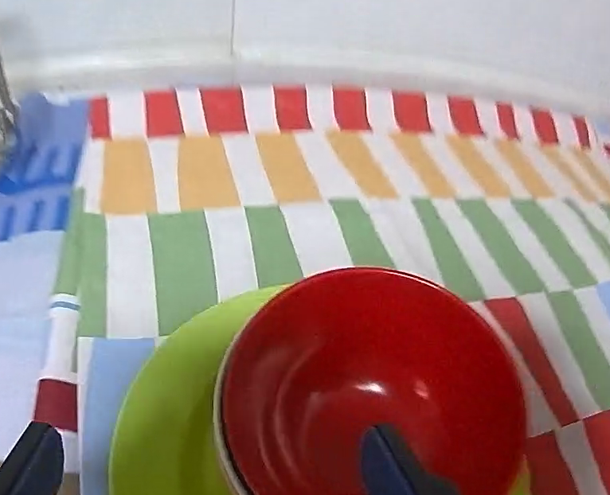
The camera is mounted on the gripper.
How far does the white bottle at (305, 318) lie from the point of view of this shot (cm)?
White bottle not found

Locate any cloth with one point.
(297, 237)

